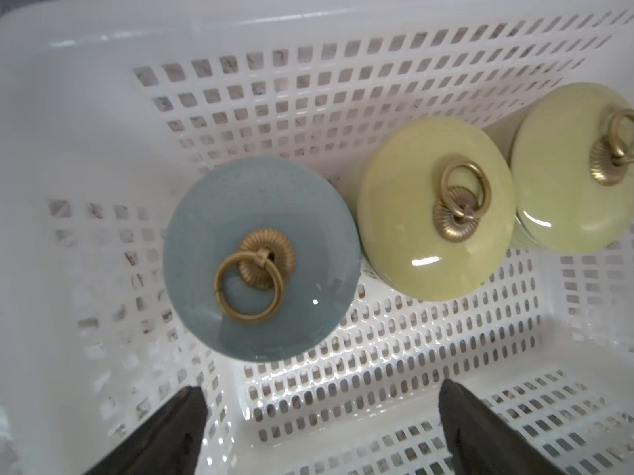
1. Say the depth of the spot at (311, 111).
Approximately 14.2 centimetres.
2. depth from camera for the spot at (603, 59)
It's 15.3 centimetres away.
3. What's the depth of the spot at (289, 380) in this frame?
The spot at (289, 380) sits about 19.6 centimetres away.
